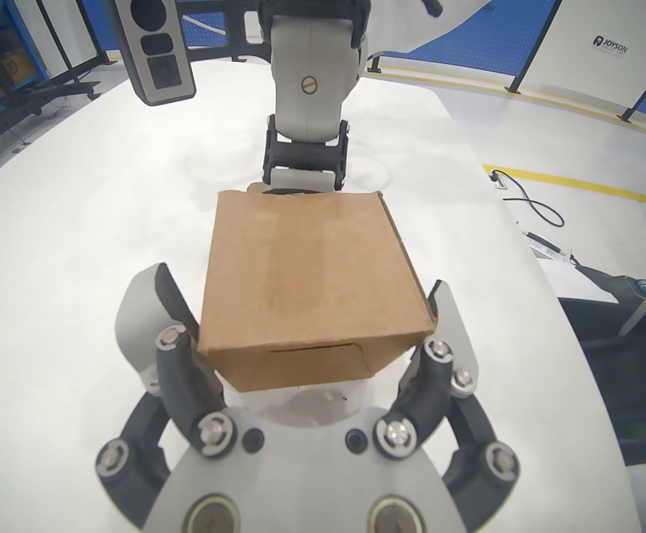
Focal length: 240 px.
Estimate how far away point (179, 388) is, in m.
0.067
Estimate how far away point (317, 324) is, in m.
0.087
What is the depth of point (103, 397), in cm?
12.9
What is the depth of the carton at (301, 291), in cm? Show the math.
Actual size ≈ 8.5 cm
Edge pixels: (205, 291), (424, 292)
Size in pixels = √((424 - 205)² + (292 - 291)²) = 219 px
Depth = focal length · actual size / size in pixels = 240 · 8.5 / 219 = 9.3 cm
